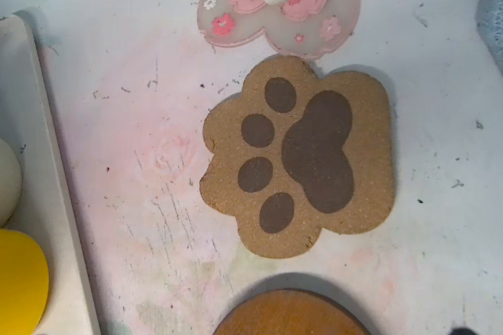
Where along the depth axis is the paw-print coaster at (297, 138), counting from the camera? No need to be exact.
Approximately 25 cm
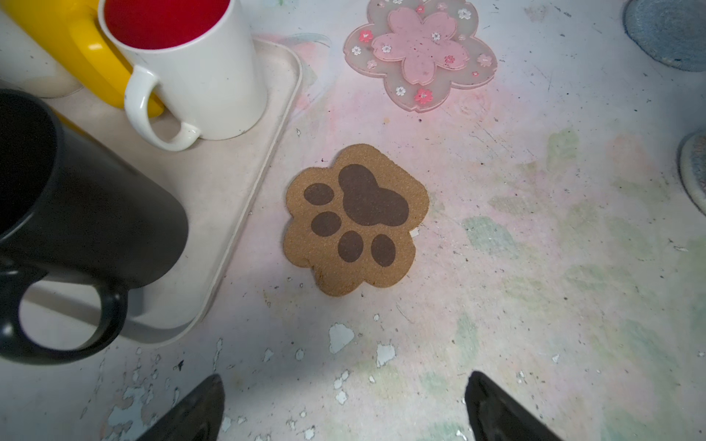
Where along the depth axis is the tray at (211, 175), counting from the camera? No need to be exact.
Approximately 21 cm
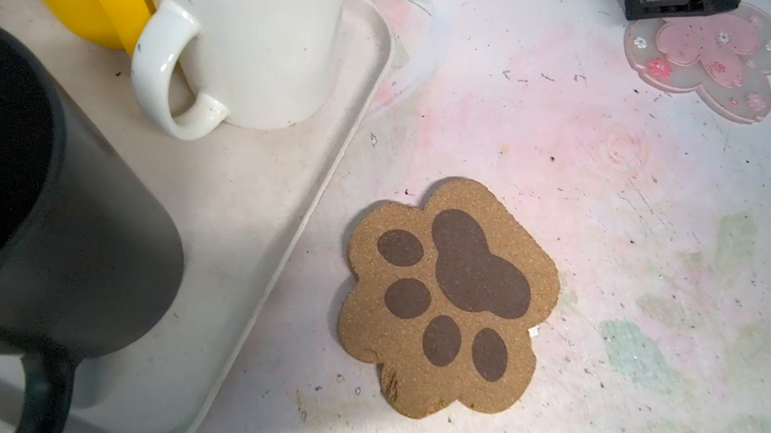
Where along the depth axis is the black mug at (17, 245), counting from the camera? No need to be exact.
Approximately 8 cm
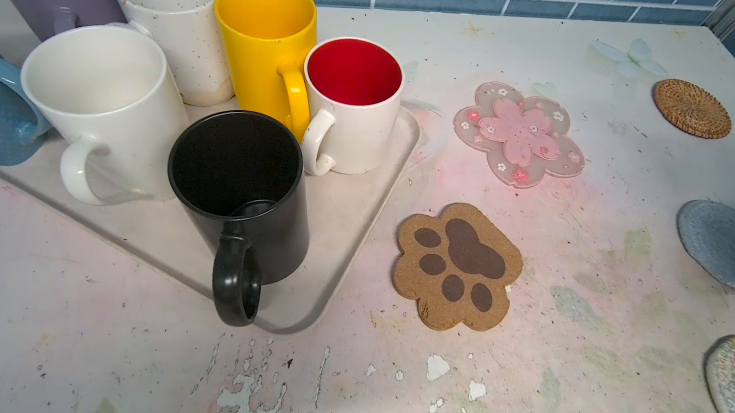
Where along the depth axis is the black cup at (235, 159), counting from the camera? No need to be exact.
Approximately 25 cm
